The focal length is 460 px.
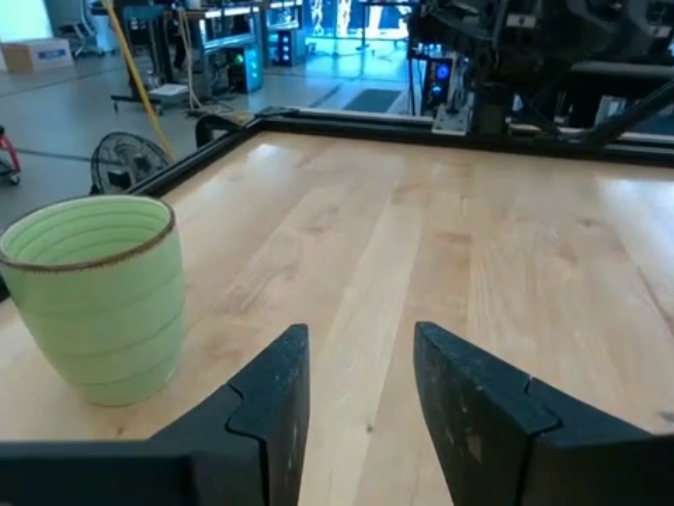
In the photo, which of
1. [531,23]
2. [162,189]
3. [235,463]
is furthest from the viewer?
[162,189]

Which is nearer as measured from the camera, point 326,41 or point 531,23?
point 531,23

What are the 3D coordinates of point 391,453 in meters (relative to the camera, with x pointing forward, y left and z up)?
(0.239, -0.028, -0.105)

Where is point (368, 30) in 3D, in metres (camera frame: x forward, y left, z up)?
(5.735, -0.389, 2.793)

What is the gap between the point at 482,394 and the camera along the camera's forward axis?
72 mm

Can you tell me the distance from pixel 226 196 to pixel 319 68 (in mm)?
5257

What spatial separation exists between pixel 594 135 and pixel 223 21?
17.052 ft

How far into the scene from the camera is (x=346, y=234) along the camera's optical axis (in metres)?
0.455

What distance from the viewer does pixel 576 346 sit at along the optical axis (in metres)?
0.316

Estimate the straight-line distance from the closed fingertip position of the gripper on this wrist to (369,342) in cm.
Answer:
21.0

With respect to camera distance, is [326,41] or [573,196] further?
[326,41]

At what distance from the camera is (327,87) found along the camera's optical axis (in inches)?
192.55

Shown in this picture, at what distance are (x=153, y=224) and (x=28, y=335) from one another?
0.142 metres

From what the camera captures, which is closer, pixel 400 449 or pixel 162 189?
pixel 400 449

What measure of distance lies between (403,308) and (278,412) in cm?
29.2

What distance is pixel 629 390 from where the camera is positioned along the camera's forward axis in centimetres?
28.2

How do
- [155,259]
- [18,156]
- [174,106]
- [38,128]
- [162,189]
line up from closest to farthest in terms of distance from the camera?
[155,259] < [162,189] < [18,156] < [38,128] < [174,106]

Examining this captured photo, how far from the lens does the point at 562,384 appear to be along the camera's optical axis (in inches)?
11.23

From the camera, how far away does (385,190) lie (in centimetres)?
55.5

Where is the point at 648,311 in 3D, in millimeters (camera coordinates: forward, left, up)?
(353, -236, -44)

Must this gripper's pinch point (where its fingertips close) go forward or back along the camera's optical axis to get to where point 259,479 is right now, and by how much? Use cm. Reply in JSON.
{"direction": "back", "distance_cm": 5.5}

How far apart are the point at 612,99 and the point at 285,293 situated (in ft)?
3.451

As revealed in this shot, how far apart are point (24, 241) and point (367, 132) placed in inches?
22.79

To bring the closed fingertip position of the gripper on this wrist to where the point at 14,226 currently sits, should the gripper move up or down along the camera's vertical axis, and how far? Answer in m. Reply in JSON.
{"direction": "up", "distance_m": 0.034}

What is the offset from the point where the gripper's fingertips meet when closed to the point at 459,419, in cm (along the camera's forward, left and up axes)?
(-2.8, -1.7, -0.9)

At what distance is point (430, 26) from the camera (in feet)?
2.535

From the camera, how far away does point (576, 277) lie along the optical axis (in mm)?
392
